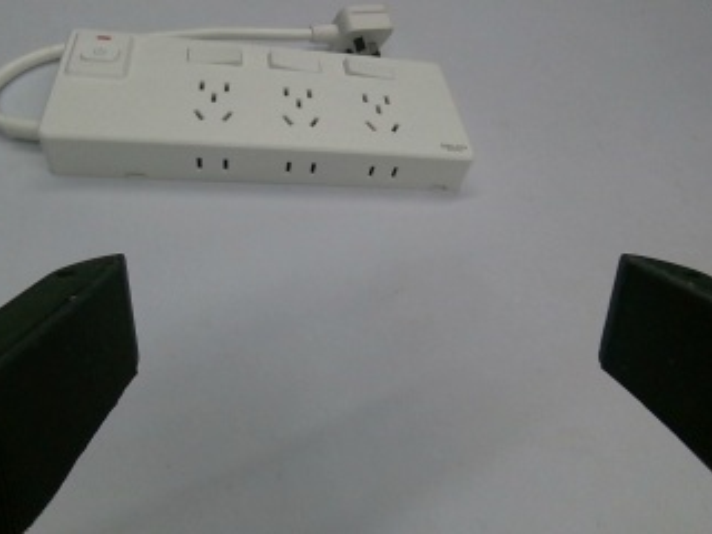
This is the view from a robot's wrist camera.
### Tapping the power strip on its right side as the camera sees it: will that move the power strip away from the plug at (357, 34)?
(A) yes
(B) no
(A)

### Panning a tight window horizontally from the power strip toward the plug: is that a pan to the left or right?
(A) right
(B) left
(A)

